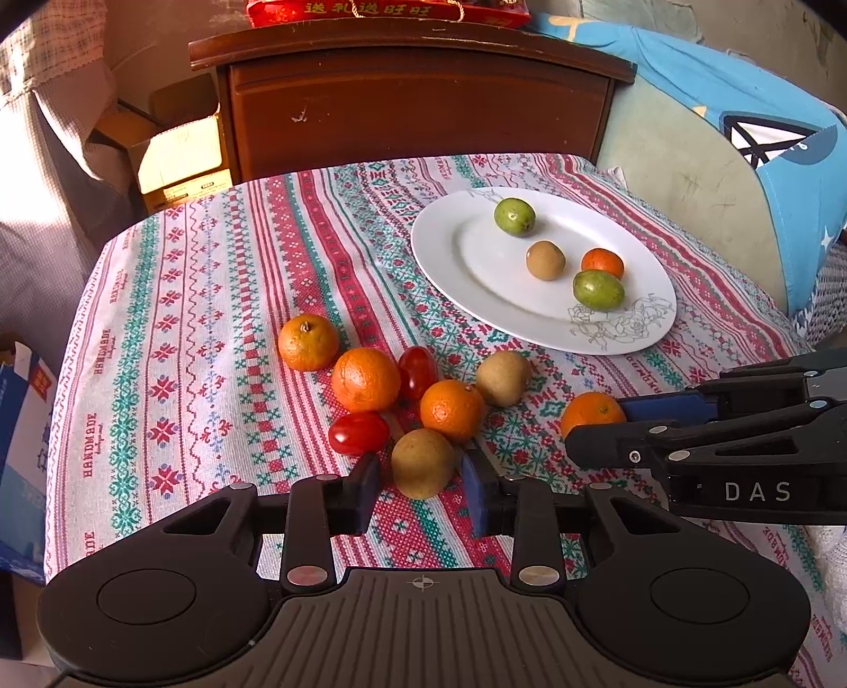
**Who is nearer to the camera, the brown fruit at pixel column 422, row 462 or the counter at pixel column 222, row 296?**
the brown fruit

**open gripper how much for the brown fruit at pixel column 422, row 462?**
roughly 2.7 cm

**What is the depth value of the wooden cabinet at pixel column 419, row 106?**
roughly 33.4 cm

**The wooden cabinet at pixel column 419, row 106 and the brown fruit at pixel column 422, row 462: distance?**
roughly 34.8 cm

